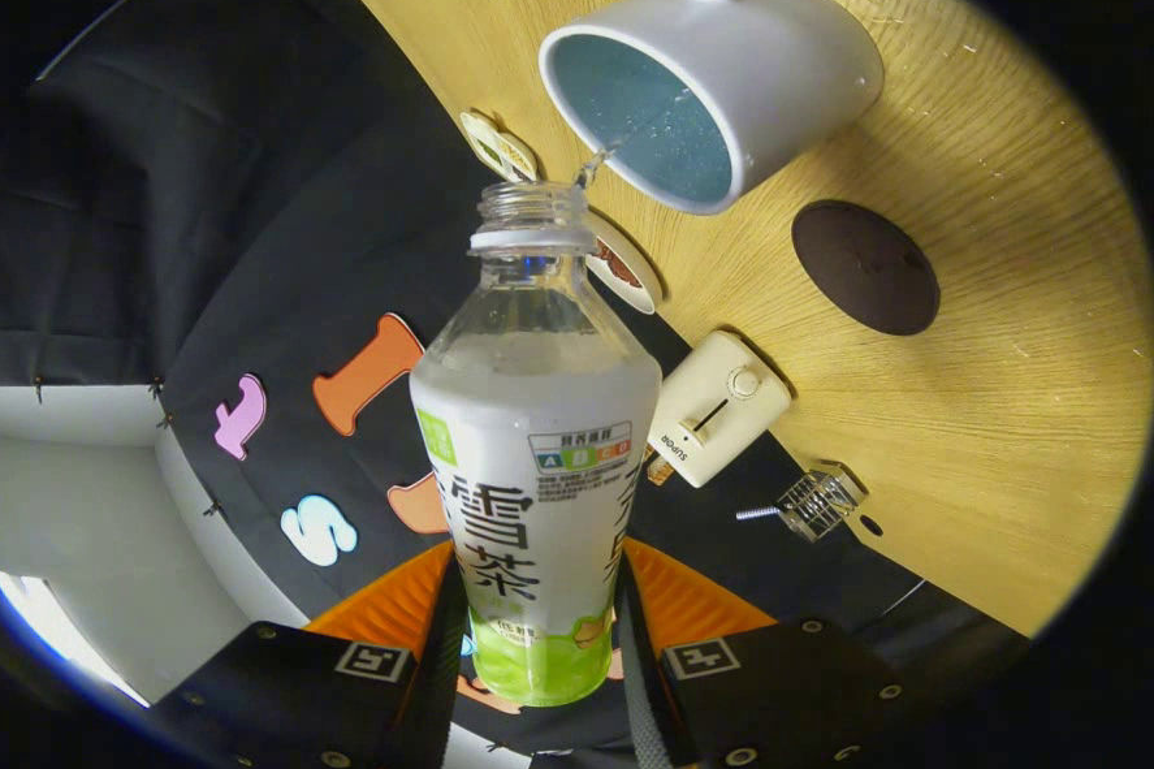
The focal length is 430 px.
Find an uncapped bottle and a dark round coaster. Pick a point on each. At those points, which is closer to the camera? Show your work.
Uncapped bottle: at (534, 450), depth: about 8.3 cm
Dark round coaster: at (867, 267), depth: about 16.9 cm
Comparison: 8.3 < 16.9
Closer: uncapped bottle
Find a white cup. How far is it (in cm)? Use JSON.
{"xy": [726, 73], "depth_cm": 5.7}
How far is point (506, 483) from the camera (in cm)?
8.7
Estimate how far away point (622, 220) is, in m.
0.42
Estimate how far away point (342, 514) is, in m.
0.82
